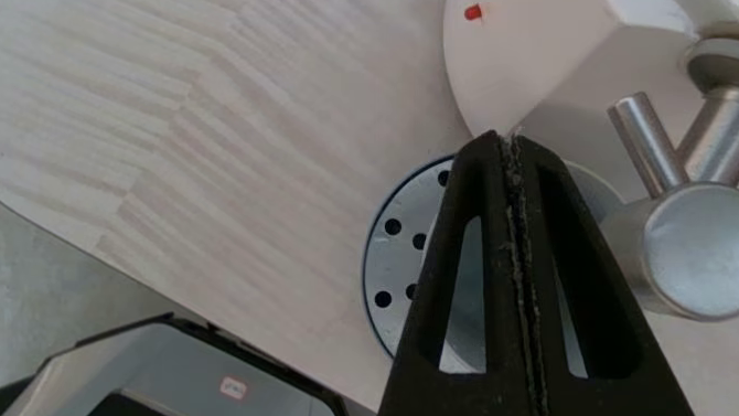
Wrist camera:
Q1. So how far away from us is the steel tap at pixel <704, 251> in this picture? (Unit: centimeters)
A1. approx. 12.0 cm

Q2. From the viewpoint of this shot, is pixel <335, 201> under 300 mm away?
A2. no

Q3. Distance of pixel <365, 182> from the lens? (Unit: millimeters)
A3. approx. 389 mm

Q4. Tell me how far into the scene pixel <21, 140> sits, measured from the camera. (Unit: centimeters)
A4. approx. 39.5 cm

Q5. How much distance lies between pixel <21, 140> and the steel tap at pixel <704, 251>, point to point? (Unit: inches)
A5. approx. 14.5 in

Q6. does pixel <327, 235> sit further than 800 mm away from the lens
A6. no

